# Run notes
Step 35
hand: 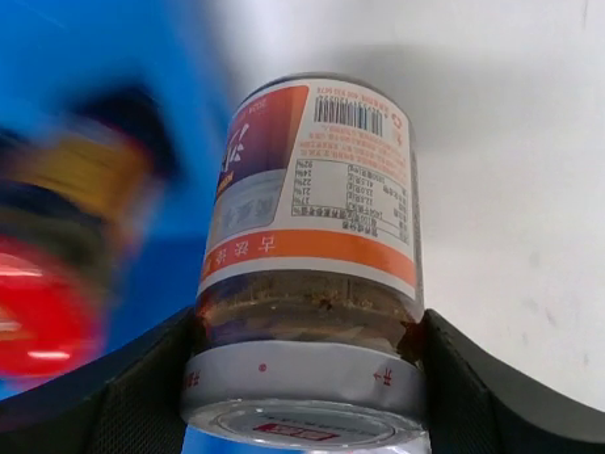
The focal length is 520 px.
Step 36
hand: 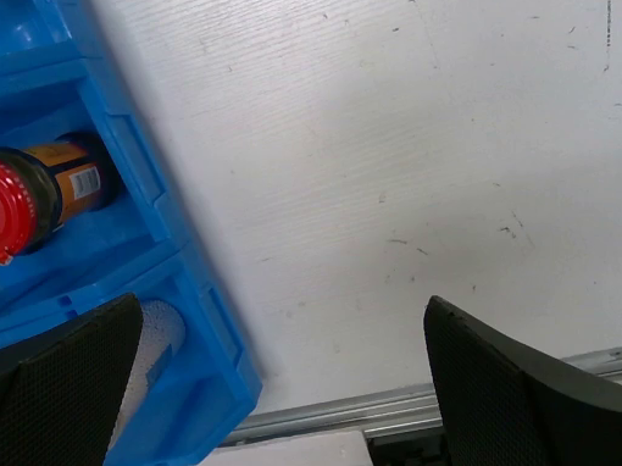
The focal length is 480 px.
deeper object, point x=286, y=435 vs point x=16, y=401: point x=286, y=435
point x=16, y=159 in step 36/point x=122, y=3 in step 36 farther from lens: point x=122, y=3 in step 36
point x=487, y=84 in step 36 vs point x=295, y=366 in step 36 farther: point x=295, y=366 in step 36
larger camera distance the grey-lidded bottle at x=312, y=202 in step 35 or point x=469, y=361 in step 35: the grey-lidded bottle at x=312, y=202 in step 35
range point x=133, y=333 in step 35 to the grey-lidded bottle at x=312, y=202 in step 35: 17.5cm
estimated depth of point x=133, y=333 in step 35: 26.4cm
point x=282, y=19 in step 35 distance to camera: 24.1cm
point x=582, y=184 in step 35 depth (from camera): 27.2cm
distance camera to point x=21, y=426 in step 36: 8.5cm
